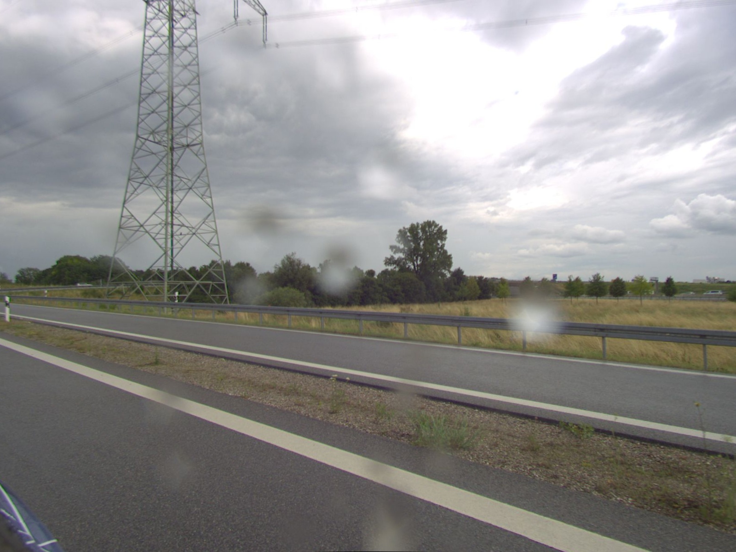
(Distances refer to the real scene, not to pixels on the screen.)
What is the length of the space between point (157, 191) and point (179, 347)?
158ft

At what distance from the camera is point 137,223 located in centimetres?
5409

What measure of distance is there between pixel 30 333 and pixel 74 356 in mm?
8156

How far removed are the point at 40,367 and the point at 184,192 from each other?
5683cm

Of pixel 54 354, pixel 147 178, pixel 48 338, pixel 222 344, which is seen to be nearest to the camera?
pixel 54 354

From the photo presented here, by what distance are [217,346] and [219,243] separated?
50.2 m

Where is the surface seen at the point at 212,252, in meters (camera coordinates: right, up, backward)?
(-20.10, 2.96, -59.71)

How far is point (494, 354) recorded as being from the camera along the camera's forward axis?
36.6ft

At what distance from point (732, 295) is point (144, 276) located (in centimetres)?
8685

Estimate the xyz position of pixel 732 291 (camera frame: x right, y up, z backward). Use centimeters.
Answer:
(5938, -247, -7406)

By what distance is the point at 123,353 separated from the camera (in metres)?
10.7

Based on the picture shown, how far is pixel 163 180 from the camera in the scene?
174 feet

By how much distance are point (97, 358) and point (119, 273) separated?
163 ft

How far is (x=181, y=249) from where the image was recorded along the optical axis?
61.8m

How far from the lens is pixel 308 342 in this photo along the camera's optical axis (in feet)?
43.5

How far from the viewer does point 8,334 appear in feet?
49.9

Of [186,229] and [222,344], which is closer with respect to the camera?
[222,344]

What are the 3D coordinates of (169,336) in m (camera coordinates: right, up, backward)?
(-6.26, -1.86, -14.55)

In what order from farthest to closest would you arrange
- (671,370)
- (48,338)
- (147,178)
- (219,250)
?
(219,250)
(147,178)
(48,338)
(671,370)

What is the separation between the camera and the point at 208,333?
16000mm

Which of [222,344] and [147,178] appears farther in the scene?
[147,178]

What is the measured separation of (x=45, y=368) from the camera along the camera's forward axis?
8355mm

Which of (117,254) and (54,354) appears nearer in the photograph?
(54,354)
